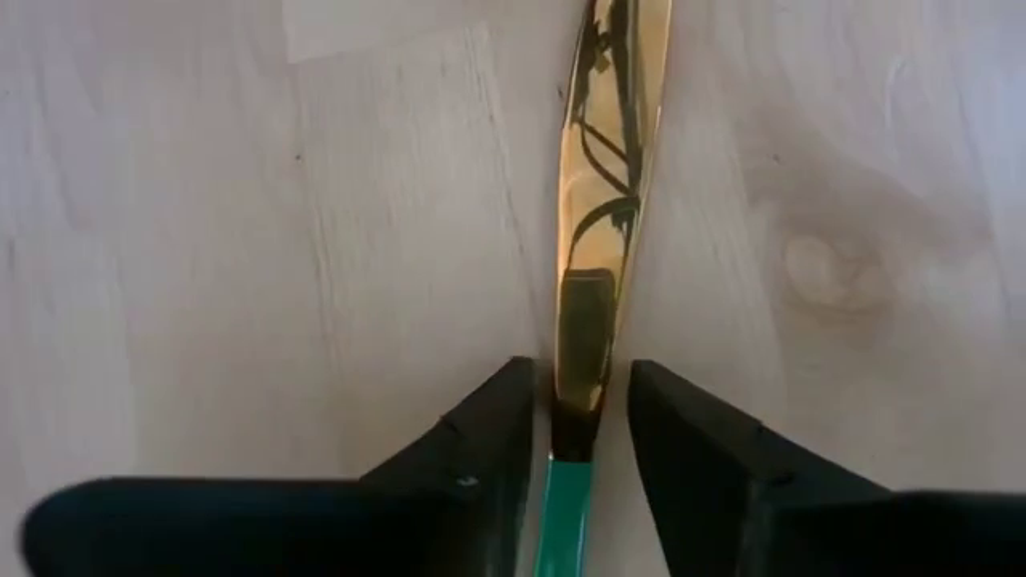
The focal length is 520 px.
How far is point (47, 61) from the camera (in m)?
0.111
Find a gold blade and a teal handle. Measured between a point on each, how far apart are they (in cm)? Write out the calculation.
Gold blade: pixel (611, 122), depth ≈ 9.4 cm
Teal handle: pixel (568, 486), depth ≈ 9.4 cm
Gap in the image plane ≈ 6.6 cm
Depth gap = 9.4 - 9.4 = 0.0 cm
Straight-line distance = √(gap in the image plane² + depth gap²) = √(6.6² + 0.0²) = 6.6 cm
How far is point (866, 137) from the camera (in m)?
0.096
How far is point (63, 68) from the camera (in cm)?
11.0
